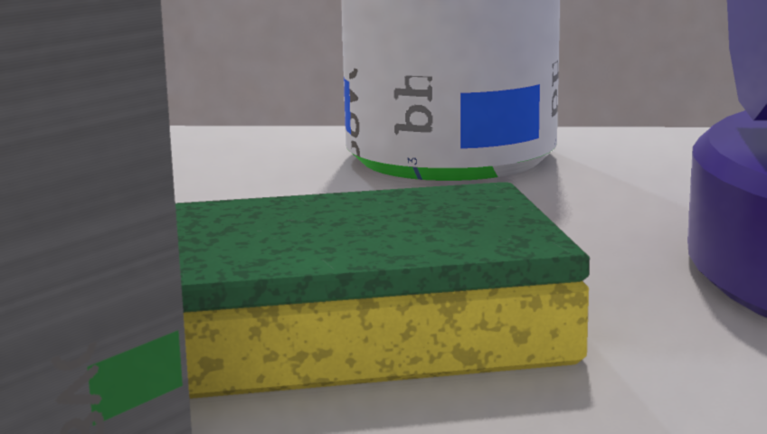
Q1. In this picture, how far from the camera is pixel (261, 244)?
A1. Somewhere near 27.3 centimeters.

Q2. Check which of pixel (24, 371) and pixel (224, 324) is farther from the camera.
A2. Pixel (224, 324) is further away.

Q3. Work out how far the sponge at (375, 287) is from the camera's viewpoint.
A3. 25.4 centimeters.

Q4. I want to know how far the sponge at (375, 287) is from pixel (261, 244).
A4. 3.3 centimeters

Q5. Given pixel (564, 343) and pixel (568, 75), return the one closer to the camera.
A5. Pixel (564, 343), it seems.

